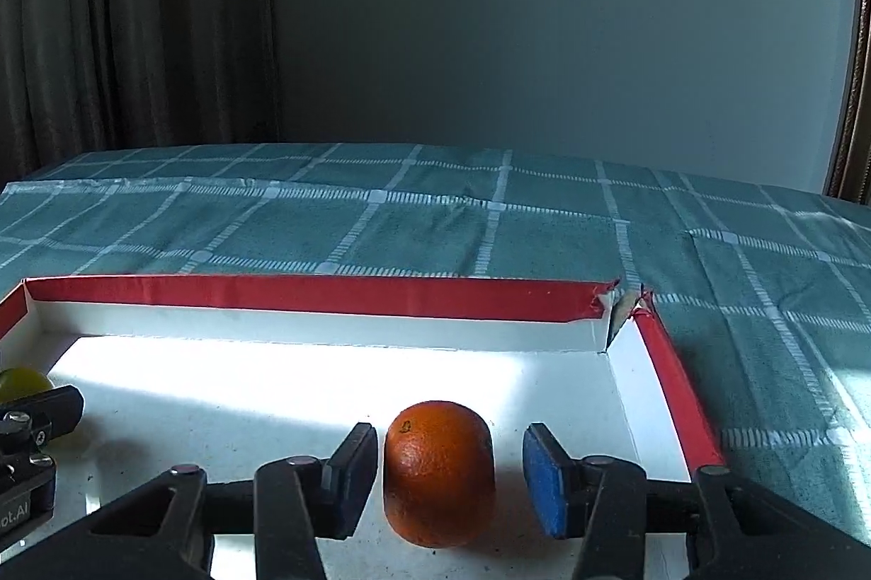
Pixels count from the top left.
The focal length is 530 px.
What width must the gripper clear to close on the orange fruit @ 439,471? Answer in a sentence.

The width across the orange fruit @ 439,471 works out to 1.1 inches.

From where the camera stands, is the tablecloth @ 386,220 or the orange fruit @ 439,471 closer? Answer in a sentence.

The nearer to the camera, of the tablecloth @ 386,220 and the orange fruit @ 439,471, is the orange fruit.

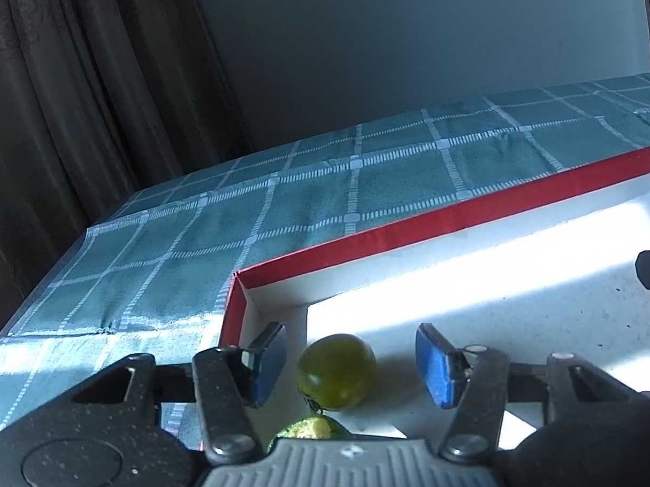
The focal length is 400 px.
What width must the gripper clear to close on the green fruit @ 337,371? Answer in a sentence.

The width across the green fruit @ 337,371 works out to 1.4 inches.

